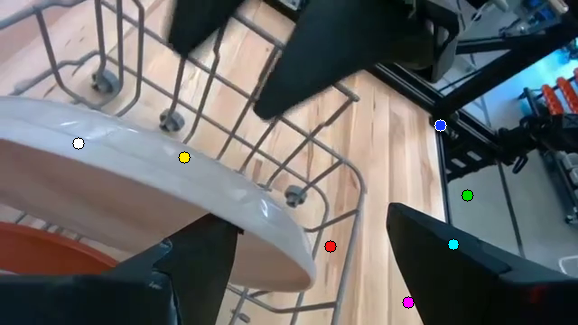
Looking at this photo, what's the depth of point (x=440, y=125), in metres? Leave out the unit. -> 0.679
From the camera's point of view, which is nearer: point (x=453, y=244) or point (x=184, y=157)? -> point (x=453, y=244)
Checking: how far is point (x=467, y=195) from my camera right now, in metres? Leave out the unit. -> 2.049
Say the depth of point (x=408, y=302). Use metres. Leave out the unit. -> 0.411
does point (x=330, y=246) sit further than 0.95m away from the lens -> No
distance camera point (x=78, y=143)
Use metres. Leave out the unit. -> 0.081
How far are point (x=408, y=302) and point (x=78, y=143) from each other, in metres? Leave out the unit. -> 0.447
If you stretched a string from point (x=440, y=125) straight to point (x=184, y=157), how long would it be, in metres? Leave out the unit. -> 0.704
